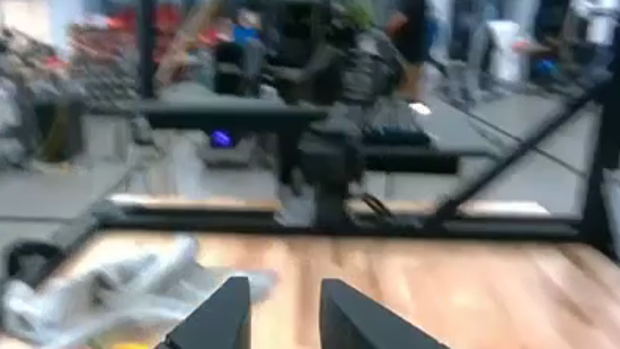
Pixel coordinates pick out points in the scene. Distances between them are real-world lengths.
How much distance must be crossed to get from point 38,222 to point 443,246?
3124 millimetres

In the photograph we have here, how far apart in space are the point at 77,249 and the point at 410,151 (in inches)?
28.77

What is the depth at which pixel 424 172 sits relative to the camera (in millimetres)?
1175

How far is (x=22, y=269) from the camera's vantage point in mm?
646

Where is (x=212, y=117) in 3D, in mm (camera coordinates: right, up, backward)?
(-235, 136, -1208)

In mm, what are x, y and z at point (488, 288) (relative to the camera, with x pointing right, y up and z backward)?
(227, -148, -680)

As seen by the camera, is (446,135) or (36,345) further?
(446,135)

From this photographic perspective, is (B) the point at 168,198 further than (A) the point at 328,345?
Yes

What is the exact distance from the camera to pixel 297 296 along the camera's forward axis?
0.637 metres

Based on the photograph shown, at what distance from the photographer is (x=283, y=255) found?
2.469 feet

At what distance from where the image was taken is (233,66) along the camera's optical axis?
0.571 metres

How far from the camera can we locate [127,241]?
2.603 feet

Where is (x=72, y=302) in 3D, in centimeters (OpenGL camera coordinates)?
(-25.7, -13.8, -51.4)

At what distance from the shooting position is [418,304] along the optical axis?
0.630 m

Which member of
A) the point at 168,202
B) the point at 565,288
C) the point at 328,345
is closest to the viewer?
the point at 328,345

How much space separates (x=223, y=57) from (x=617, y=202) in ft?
1.991

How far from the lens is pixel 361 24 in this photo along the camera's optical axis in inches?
22.65

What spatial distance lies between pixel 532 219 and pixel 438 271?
9.99 inches

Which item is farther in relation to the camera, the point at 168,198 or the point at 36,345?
the point at 168,198

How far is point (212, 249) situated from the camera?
0.769 metres

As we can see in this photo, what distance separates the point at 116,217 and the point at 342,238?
1.270 feet

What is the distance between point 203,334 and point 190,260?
1.943 ft

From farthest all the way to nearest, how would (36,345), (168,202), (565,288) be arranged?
1. (168,202)
2. (565,288)
3. (36,345)
